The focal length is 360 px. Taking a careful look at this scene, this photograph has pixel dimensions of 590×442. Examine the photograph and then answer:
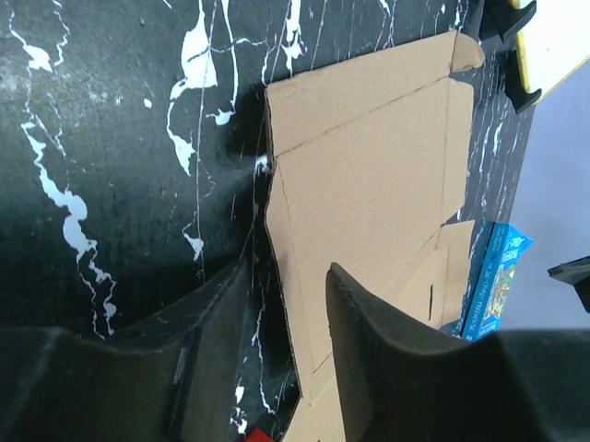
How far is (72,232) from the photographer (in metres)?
0.099

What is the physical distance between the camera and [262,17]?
5.16 inches

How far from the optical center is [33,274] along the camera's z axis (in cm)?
9.4

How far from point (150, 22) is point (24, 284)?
0.260ft

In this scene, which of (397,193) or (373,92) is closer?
(373,92)

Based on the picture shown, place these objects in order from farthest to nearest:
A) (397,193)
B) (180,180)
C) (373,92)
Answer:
(397,193) > (373,92) > (180,180)

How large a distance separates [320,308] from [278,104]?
4.65 inches

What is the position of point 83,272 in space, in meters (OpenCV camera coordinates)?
(-0.059, 0.014, 0.103)

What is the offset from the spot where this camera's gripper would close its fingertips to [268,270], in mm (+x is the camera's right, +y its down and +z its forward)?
(-7, 3, 18)

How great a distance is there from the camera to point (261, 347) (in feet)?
0.577

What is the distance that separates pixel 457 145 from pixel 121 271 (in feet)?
0.973

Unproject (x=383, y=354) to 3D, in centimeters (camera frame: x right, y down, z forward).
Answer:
(1.5, 2.0, 5.6)

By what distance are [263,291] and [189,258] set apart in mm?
47

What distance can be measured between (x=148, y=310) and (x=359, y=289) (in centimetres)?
7.1

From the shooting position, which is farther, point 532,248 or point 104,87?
point 532,248

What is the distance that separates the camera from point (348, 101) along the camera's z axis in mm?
181

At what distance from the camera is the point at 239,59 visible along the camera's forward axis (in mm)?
128

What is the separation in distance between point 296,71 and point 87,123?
8.8cm

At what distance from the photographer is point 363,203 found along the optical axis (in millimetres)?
215

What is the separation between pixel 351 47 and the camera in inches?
6.94

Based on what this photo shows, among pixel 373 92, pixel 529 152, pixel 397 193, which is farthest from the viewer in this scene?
pixel 529 152

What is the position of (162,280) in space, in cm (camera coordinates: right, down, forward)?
(-4.3, 2.0, 12.4)

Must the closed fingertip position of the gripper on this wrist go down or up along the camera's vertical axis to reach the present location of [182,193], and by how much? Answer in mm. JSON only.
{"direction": "up", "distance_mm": 29}

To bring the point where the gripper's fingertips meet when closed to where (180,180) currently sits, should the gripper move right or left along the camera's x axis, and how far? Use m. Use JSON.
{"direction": "left", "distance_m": 0.034}

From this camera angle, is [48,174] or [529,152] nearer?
[48,174]

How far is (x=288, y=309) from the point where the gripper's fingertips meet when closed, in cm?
4.0

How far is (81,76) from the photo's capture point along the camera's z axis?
9.2cm
